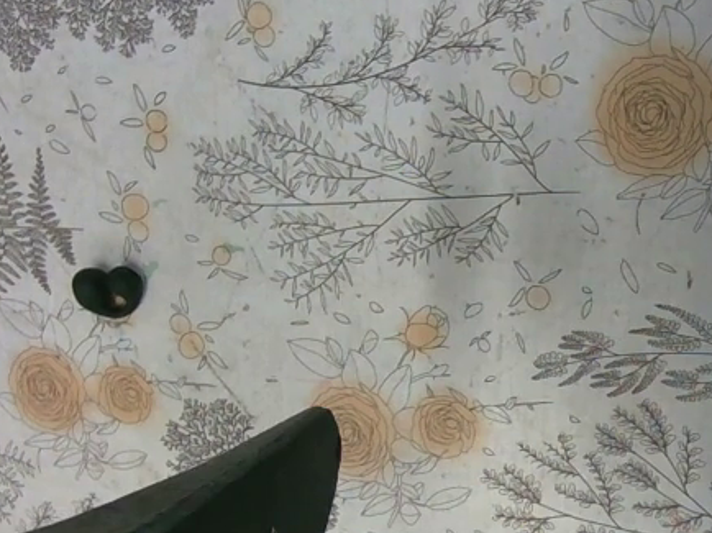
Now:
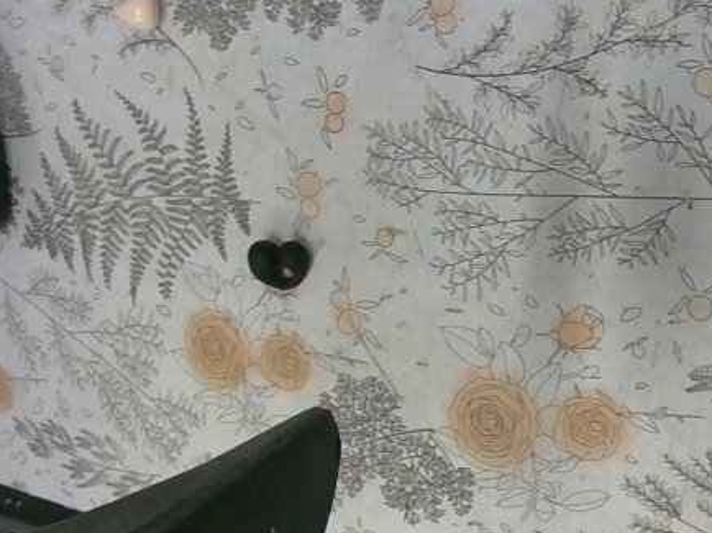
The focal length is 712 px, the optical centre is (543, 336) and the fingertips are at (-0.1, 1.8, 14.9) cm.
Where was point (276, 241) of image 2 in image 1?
[104, 268]
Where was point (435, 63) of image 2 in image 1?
[257, 76]
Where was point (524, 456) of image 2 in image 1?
[384, 462]
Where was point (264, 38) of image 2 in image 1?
[72, 57]
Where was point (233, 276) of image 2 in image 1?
[59, 309]
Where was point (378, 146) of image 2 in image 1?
[205, 163]
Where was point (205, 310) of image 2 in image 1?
[31, 349]
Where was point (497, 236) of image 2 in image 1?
[336, 245]
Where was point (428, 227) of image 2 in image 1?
[265, 241]
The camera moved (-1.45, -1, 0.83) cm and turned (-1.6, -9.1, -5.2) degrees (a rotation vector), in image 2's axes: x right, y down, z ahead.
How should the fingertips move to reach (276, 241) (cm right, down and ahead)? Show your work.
In image 1: (104, 268)
Lens distortion: small, but the parallax is too slight for a reliable depth
Depth by eye: about 31.5 cm
Right of the camera = (x - centre x) * depth / focal length = (276 - 543) * 31.5 / 712 = -11.8 cm
Down from the camera = (y - centre y) * depth / focal length = (241 - 336) * 31.5 / 712 = -4.2 cm
Offset = (right, down, depth) - fingertips = (-11.8, -4.2, 31.5) - (-0.1, 1.8, 14.9) = (-11.7, -6.0, 16.6) cm
Is that point where the fingertips would close? no
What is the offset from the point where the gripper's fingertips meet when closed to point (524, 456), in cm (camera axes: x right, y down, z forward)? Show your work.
In image 1: (384, 462)
Lens distortion: small
Without the rotation = (384, 462) rotated by (1.6, 9.1, 5.2) degrees = (490, 429)
Shift in x = 490 - 524 = -34 px
Pixels from centre = 490 - 543 = -53 px
Depth = (focal length * move right - pixels from centre * move ahead) / shift = (712 * (-1.45) - (-53) * 0.83) / (-34) = (-1032.4 - (-43.99)) / (-34) = -988.41 / (-34) = 29.1 cm
Right of the camera = (x - centre x) * depth / focal length = (524 - 543) * 29.1 / 712 = -0.8 cm
Down from the camera = (y - centre y) * depth / focal length = (456 - 336) * 29.1 / 712 = 4.9 cm
Offset = (right, down, depth) - fingertips = (-0.8, 4.9, 29.1) - (-0.1, 1.8, 14.9) = (-0.7, 3.1, 14.2) cm
Is that point where the fingertips would close? no
